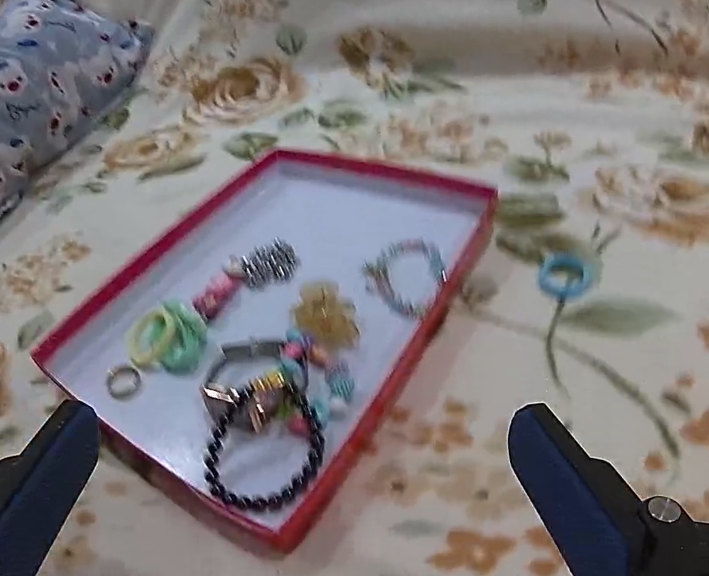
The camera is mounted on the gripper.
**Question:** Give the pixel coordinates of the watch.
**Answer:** [243, 394]

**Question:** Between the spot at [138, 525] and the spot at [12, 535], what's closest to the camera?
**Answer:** The spot at [12, 535].

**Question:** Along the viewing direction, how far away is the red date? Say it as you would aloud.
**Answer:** No red date in this image.

